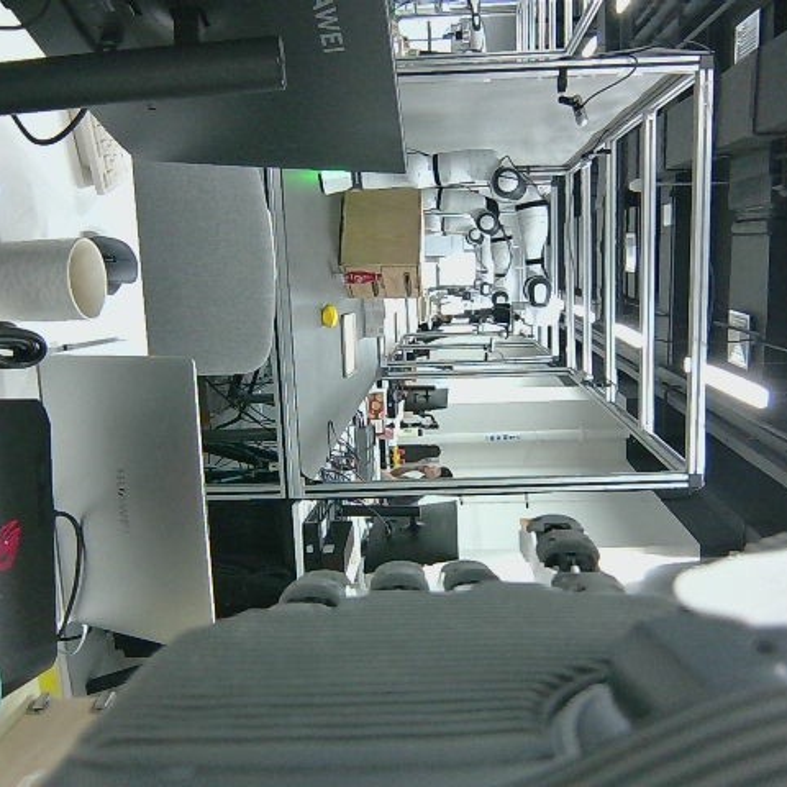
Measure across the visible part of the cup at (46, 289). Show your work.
Actual size ≈ 8.0 cm
Edge pixels: (46, 240), (46, 320)
Size in the image = 320 - 240 = 80 px
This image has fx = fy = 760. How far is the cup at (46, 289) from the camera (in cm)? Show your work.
Distance from the camera = focal length × actual size / size in the image = 760 × 8.0 / 80 = 76.0 cm
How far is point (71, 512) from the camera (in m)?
0.87
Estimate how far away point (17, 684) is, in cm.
70.4
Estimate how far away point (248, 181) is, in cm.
114.9
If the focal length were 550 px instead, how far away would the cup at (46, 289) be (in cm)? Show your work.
Distance from the camera = focal length × actual size / size in the image = 550 × 8.0 / 80 = 55.0 cm
